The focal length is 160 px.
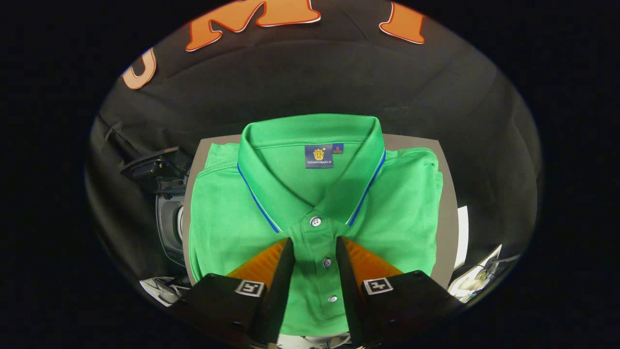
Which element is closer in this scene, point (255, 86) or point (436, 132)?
point (255, 86)

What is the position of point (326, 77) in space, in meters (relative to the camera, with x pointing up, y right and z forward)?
(0.357, 0.037, 0.397)

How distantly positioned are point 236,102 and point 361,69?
45.1cm

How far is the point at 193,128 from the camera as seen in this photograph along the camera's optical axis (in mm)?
538

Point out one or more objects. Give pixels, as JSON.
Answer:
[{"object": "folded green polo shirt", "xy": [232, 227]}]

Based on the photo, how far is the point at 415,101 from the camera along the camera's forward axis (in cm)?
45.4

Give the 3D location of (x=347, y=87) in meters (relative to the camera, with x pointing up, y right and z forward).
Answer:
(0.343, 0.109, 0.435)

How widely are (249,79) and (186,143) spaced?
0.589m

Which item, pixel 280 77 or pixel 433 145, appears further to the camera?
pixel 280 77

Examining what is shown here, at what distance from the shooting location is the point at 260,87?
0.416m

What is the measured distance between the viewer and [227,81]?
0.355 m

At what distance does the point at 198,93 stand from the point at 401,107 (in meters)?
0.795

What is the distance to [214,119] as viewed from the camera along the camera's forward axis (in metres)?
0.520

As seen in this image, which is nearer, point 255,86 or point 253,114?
point 255,86

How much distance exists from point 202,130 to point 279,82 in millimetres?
464

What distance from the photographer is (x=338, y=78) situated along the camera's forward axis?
400 mm

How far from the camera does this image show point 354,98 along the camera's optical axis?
1.578ft

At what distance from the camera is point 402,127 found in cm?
61.4
